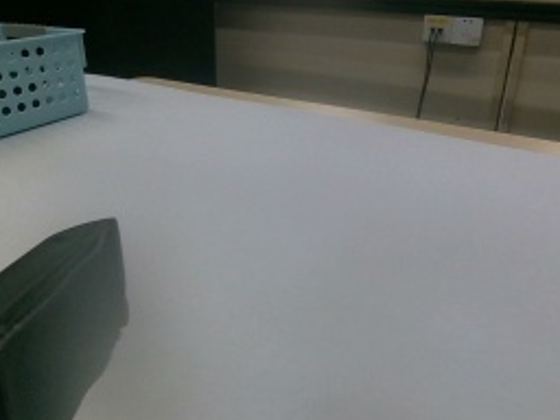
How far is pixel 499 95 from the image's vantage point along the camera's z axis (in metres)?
1.402

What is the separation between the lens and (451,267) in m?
0.251

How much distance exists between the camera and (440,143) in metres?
0.417

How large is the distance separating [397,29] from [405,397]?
1.473 m

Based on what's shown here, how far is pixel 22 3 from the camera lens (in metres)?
0.976

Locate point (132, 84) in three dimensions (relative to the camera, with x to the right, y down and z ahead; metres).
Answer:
(-0.192, -0.165, 0.632)

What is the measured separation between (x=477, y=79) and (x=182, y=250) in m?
1.383

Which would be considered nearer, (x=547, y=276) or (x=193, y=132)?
(x=547, y=276)

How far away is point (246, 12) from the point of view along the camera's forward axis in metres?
1.703

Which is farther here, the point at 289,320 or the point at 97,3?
the point at 97,3

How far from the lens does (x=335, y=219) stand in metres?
0.301

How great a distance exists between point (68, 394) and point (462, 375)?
16.0 centimetres

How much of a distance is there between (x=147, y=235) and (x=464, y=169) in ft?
0.789

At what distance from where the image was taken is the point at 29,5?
3.237 ft

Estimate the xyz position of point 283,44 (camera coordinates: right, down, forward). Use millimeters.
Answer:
(15, -589, 1685)

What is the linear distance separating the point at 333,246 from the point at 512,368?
115 millimetres

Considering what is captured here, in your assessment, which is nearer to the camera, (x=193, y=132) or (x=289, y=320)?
(x=289, y=320)

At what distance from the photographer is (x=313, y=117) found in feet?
1.614

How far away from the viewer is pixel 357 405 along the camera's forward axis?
0.177 m

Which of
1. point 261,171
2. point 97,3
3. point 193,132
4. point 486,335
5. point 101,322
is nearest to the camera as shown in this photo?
point 101,322

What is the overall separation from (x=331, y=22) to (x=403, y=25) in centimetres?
24.7

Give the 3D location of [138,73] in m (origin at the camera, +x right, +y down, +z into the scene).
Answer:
(-0.366, -0.358, 1.261)

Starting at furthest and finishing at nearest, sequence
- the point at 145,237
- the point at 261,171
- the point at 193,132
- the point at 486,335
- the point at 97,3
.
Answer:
the point at 97,3, the point at 193,132, the point at 261,171, the point at 145,237, the point at 486,335
